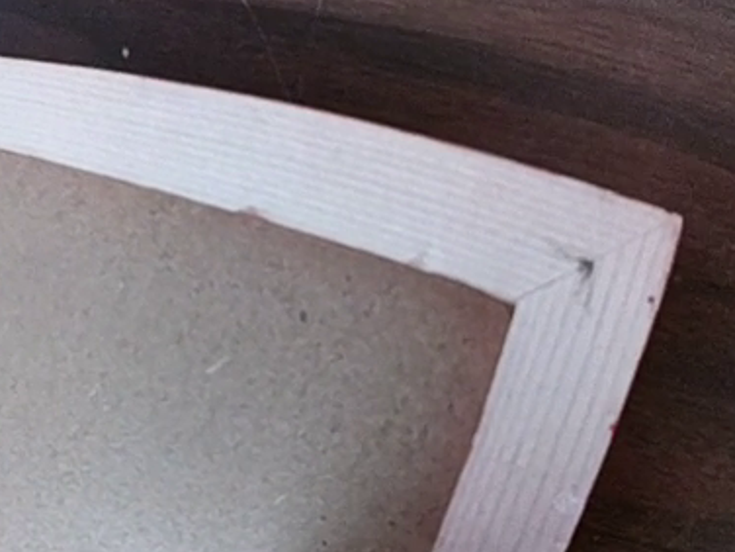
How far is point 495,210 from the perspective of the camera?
81 millimetres

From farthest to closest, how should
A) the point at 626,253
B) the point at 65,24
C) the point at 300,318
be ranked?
1. the point at 65,24
2. the point at 300,318
3. the point at 626,253

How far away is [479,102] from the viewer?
96 millimetres

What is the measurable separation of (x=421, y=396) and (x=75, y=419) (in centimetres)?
6.0

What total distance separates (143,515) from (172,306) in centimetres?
3.7

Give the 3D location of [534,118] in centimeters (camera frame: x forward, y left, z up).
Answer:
(9.3, -2.4, 2.3)

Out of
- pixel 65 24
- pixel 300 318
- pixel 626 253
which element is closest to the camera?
pixel 626 253

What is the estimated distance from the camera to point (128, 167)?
96 millimetres

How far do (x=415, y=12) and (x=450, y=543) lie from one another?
0.253 ft

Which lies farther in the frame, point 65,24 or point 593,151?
point 65,24

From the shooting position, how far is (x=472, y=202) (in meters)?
0.08

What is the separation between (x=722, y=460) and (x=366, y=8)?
8.8cm

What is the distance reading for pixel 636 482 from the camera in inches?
3.56

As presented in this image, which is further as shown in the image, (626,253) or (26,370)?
(26,370)

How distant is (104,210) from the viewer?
104 millimetres

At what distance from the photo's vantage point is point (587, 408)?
76mm

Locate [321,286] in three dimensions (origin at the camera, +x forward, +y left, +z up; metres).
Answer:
(0.096, 0.007, -0.002)

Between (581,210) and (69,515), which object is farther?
(69,515)

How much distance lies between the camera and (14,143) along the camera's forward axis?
102 mm

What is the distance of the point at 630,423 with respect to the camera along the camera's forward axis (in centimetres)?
9.1

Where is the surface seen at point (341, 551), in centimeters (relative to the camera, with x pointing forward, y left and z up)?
(9.8, 0.4, -4.3)

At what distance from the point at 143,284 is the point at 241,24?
46 mm

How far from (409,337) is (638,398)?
0.115ft
